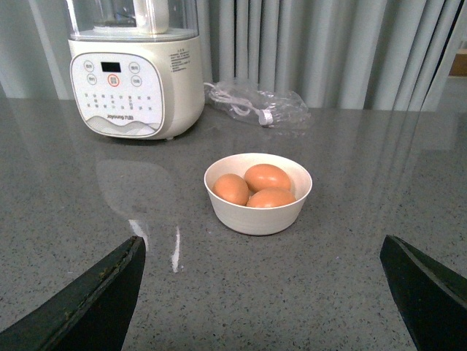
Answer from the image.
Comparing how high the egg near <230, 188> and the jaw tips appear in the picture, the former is higher.
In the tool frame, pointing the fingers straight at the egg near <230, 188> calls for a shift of 1.2 cm left and 9.6 cm down.
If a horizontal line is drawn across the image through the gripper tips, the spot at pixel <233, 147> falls above it.
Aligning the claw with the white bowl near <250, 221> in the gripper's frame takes 0.8 cm right and 11.2 cm down.
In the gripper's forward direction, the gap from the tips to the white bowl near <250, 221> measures 15.5 cm.
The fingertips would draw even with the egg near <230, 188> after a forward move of 19.1 cm.
